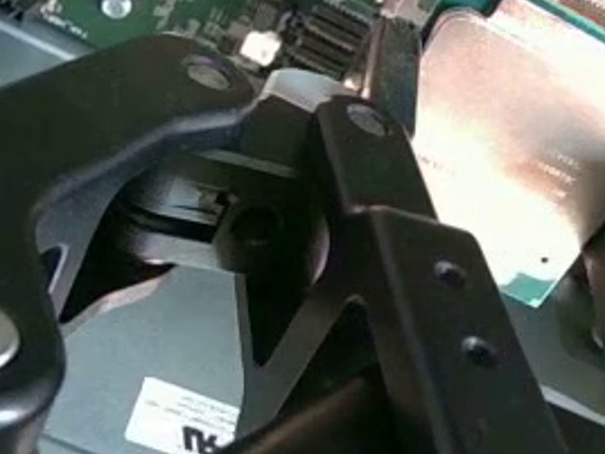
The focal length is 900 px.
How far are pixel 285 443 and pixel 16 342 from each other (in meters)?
0.021

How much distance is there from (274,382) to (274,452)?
3.0cm

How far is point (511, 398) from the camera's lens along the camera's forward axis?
0.241 ft

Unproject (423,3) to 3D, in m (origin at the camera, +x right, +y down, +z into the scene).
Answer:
(0.033, -0.060, 0.238)

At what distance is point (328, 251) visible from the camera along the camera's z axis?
9.6cm

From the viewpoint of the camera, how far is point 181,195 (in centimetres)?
10.4

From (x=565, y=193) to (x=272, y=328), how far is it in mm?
63

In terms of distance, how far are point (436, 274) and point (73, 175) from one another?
3.5cm

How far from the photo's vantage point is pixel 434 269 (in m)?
0.085

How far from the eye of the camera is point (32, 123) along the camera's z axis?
3.50 inches

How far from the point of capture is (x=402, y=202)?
0.098 m

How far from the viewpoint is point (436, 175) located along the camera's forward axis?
0.148m

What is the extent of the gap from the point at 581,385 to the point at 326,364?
0.187 meters

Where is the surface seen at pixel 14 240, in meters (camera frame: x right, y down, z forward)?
(-0.023, 0.001, 0.076)

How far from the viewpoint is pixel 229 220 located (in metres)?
0.107

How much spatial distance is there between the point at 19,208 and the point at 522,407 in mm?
45

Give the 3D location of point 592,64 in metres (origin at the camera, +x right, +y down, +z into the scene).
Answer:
(0.045, -0.025, 0.134)

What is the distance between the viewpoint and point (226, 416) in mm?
196
